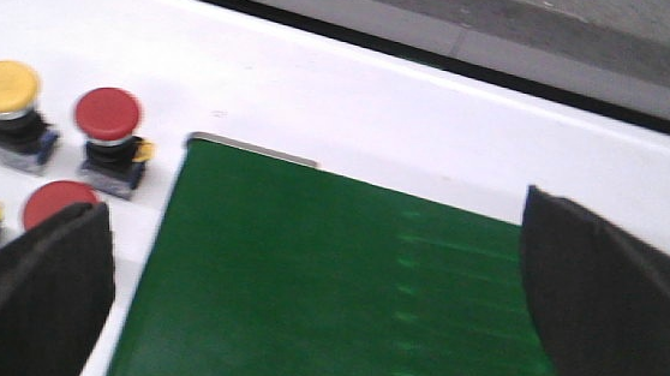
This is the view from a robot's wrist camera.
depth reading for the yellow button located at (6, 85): 336 mm.
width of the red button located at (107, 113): 35 mm.
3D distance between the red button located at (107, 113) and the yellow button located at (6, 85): 58 mm.
